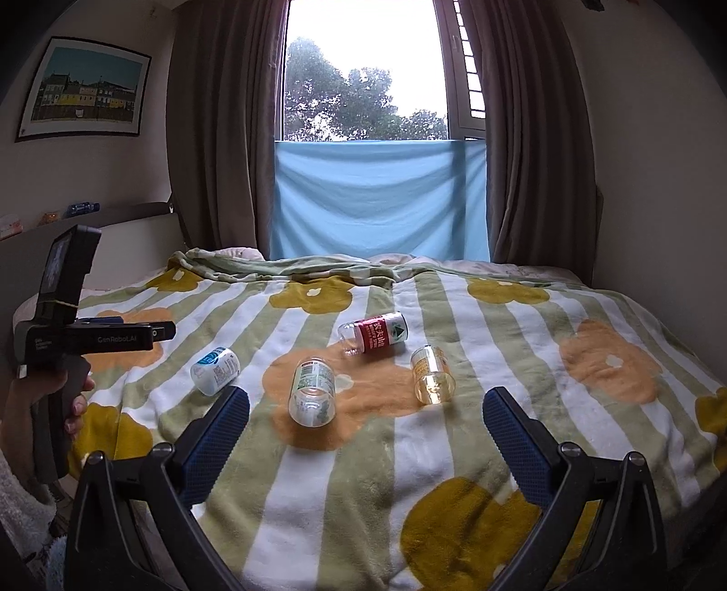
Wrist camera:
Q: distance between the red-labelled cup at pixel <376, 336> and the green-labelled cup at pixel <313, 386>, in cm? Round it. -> 20
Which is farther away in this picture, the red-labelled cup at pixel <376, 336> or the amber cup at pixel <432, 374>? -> red-labelled cup
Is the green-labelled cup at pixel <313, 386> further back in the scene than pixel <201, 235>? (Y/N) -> N
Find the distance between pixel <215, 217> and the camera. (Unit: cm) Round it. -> 113
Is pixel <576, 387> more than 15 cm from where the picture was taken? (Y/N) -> Y
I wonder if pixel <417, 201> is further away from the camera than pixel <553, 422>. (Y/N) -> Y
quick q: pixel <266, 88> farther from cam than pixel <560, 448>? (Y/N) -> Y
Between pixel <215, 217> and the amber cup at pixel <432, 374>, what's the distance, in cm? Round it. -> 122
